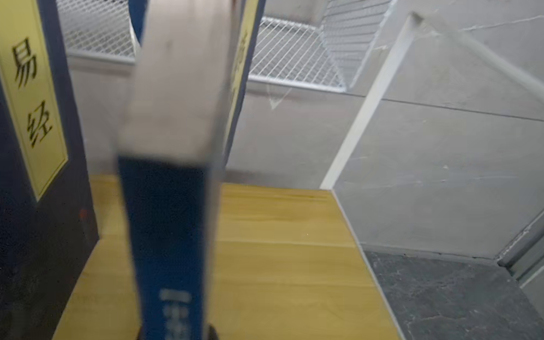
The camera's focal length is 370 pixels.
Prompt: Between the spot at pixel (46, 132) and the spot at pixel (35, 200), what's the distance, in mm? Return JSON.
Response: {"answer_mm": 29}

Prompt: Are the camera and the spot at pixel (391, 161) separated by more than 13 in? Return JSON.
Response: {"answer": true}

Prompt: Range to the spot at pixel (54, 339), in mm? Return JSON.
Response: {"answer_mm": 187}

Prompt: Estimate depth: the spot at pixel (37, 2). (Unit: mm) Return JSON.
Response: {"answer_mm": 125}

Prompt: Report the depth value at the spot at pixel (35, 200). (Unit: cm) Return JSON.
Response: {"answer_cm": 14.7}

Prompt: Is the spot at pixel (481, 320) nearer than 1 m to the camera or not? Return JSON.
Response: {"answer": true}

